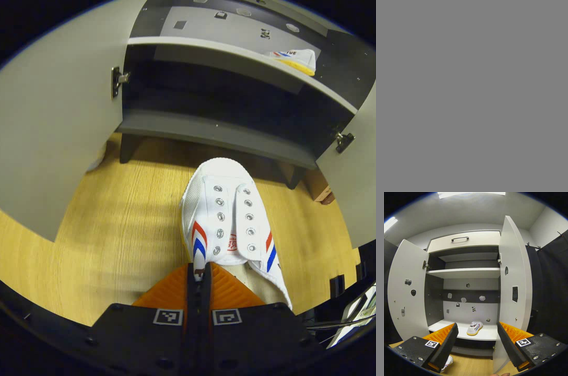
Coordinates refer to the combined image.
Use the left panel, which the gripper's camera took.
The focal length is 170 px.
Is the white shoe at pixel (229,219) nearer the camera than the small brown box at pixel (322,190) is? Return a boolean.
true
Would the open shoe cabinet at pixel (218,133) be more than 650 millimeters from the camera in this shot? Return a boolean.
false
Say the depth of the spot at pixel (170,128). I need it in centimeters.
27.7 centimeters
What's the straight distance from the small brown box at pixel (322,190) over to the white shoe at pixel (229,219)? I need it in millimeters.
468 millimeters
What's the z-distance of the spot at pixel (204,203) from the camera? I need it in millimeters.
147 millimeters
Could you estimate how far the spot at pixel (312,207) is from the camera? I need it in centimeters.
44.0 centimeters
